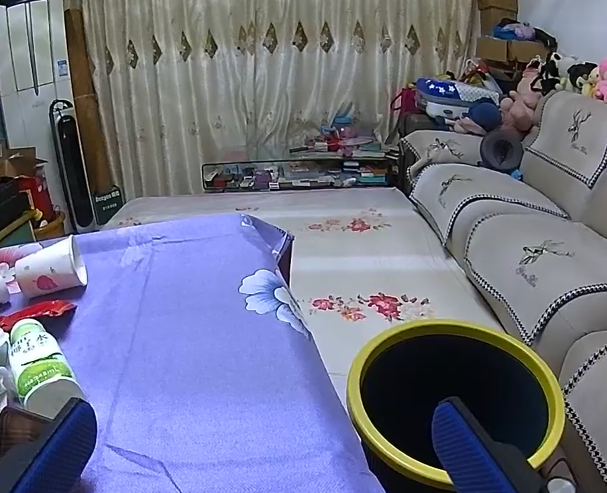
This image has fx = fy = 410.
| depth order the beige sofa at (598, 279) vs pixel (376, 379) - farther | beige sofa at (598, 279) |
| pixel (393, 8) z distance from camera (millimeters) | 2493 |
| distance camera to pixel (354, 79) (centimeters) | 276 |
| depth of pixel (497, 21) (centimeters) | 234 |
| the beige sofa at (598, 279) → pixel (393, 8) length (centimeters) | 238 |
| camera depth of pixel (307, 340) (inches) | 15 |
